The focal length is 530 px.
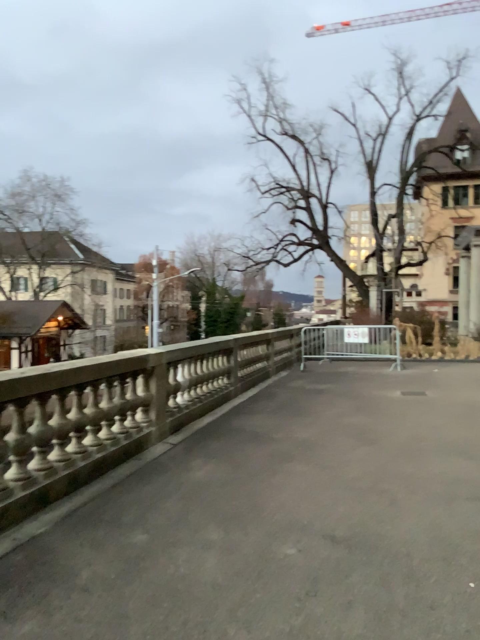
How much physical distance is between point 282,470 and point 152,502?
4.40ft

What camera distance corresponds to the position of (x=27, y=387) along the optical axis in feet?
13.0

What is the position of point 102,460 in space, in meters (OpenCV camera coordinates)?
(-1.25, 1.34, 4.84)

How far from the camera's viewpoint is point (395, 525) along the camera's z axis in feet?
11.9

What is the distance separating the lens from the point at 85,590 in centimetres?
287

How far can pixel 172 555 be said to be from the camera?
10.7 feet

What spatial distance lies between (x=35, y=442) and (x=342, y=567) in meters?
2.47

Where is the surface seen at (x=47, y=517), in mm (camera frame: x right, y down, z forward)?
(-1376, 1470, 3805)

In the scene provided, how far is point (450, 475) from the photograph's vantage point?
4.62 meters

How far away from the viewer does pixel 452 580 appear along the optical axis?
288 centimetres

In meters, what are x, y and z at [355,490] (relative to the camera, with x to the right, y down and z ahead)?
(0.95, 1.45, 4.34)

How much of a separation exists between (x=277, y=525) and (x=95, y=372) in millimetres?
2145

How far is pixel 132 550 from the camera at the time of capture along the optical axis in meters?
3.34

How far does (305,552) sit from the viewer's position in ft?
10.7

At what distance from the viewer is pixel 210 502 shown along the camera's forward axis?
414 centimetres
